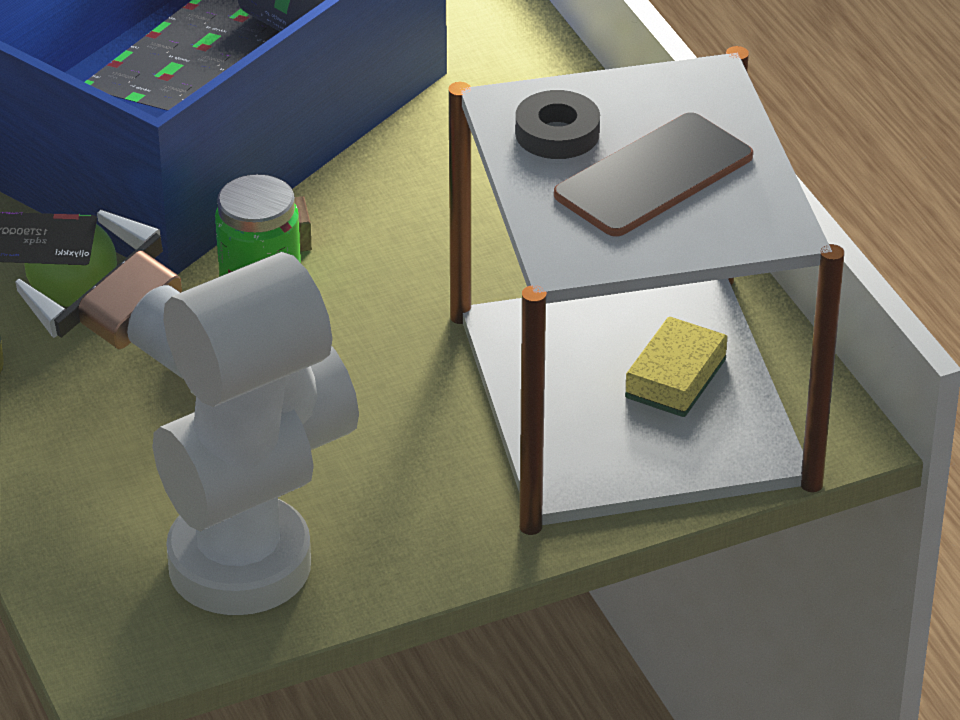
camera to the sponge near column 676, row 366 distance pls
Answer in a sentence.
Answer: It's 2.82 metres away.
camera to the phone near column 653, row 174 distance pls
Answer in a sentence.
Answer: It's 2.66 metres away.
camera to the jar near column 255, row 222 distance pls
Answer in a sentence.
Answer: It's 2.87 metres away.
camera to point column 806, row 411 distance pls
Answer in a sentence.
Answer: It's 2.71 metres away.
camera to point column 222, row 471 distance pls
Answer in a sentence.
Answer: It's 2.56 metres away.
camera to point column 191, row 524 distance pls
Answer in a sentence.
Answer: It's 2.60 metres away.
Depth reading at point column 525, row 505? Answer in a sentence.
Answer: Point column 525, row 505 sits about 2.70 metres away.
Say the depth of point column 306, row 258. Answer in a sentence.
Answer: It's about 2.99 metres away.
